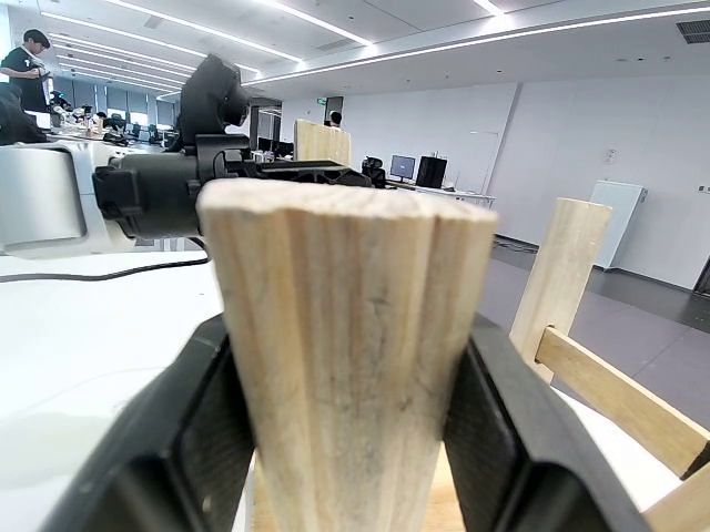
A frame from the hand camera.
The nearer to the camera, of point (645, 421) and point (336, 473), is point (336, 473).
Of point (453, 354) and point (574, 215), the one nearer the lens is point (453, 354).
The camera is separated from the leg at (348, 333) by 6 cm.
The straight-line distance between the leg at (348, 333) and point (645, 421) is 23 cm.
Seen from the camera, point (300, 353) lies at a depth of 6 cm.
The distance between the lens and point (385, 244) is 5 cm.
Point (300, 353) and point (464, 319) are 3 cm apart.
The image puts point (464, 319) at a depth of 6 cm.
